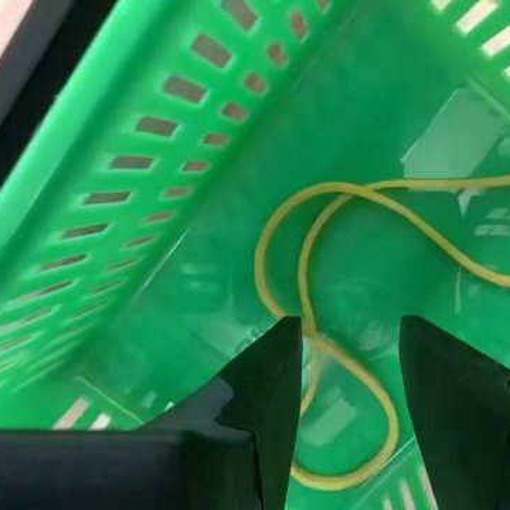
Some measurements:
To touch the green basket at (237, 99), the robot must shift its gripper 0.025 m left, 0.054 m up and 0.004 m back.
